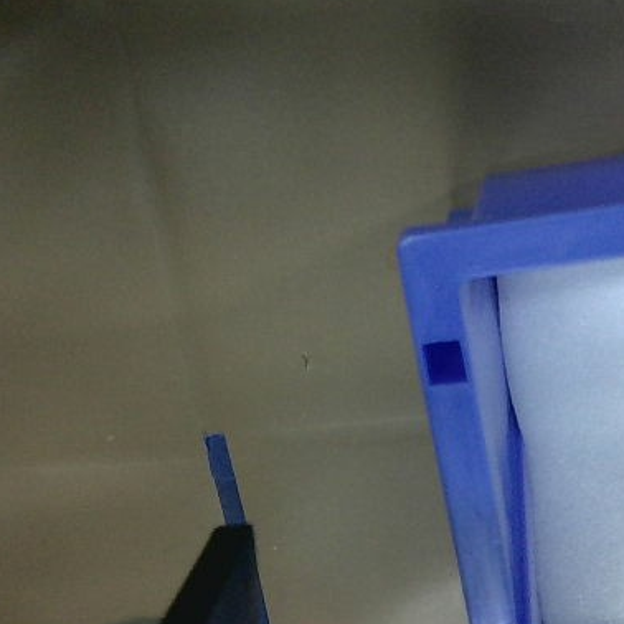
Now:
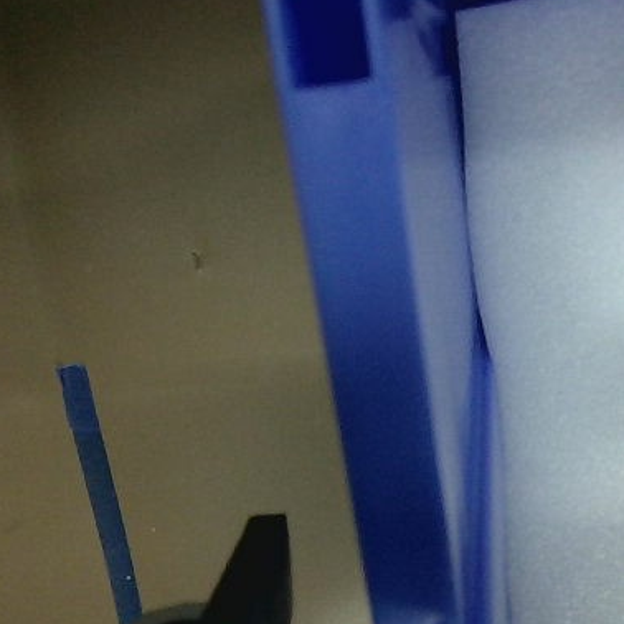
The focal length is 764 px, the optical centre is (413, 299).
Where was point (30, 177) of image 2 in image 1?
[186, 310]
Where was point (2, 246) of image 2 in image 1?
[165, 356]
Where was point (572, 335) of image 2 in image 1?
[574, 416]
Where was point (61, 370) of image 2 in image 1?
[207, 438]
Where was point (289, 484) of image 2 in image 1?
[373, 516]
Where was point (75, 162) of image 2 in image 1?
[218, 300]
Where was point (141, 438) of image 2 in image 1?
[265, 485]
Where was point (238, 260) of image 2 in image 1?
[336, 364]
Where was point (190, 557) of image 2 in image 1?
[301, 566]
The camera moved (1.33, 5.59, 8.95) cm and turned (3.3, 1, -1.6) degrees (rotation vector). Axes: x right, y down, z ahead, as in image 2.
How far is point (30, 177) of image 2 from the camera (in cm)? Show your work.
In image 1: (186, 310)
Lens distortion: small
Without the rotation = (186, 310) rotated by (-3.3, -1, 1.6) degrees = (170, 348)
Parallax in y = 348 - 177 = 171 px
Pixels from centre = 348 - 299 = 49 px
Depth = (focal length * move down - pixels from centre * move ahead) / parallax = (764 * 5.59 - 49 * 8.95) / 171 = (4270.76 - 438.55) / 171 = 3832.21 / 171 = 22.4 cm
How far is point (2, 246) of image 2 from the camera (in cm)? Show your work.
In image 1: (165, 356)
Lens distortion: small
Without the rotation = (165, 356) rotated by (-3.3, -1, 1.6) degrees = (147, 394)
Parallax in y = 394 - 246 = 148 px
Pixels from centre = 394 - 299 = 95 px
Depth = (focal length * move down - pixels from centre * move ahead) / parallax = (764 * 5.59 - 95 * 8.95) / 148 = (4270.76 - 850.25) / 148 = 3420.51 / 148 = 23.1 cm
